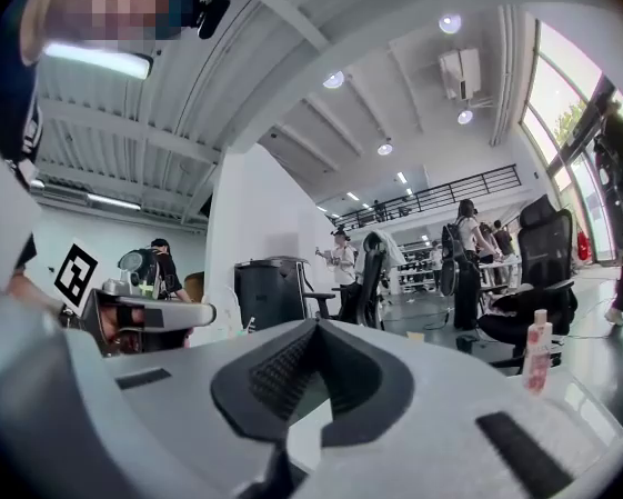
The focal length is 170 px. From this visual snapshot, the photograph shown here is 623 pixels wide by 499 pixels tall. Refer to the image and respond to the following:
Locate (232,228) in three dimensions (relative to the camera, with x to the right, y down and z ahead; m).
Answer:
(-0.815, -0.211, 1.629)

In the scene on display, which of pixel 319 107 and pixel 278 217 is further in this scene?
pixel 319 107

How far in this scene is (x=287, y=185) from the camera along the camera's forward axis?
3.504 m

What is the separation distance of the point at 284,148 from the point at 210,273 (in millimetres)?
5855

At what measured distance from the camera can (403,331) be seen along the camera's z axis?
82.25 inches

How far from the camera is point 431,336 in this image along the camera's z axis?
1.701 m

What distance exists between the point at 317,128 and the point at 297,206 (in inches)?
146.17

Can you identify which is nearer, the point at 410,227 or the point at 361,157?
the point at 410,227

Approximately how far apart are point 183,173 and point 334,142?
5.517m

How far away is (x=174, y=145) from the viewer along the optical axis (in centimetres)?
153.8

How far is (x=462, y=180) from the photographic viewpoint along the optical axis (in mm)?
4005

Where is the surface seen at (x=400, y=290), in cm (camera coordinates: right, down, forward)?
(313.0, 149.1, 544.1)

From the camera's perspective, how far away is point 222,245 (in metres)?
1.530

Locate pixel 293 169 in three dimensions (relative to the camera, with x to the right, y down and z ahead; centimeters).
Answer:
(-79.7, -350.3, 684.1)

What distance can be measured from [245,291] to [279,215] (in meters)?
1.939

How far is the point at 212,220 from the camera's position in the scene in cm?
152.8

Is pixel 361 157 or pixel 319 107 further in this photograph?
pixel 361 157

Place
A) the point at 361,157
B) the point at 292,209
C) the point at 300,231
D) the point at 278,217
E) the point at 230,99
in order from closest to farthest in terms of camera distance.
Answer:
1. the point at 230,99
2. the point at 300,231
3. the point at 278,217
4. the point at 292,209
5. the point at 361,157

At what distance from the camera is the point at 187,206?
10.096 ft

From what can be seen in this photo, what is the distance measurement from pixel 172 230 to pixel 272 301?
3930 mm

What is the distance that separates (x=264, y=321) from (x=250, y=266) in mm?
505

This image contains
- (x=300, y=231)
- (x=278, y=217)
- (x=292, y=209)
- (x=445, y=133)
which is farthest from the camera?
(x=445, y=133)

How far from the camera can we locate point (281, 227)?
121.72 inches
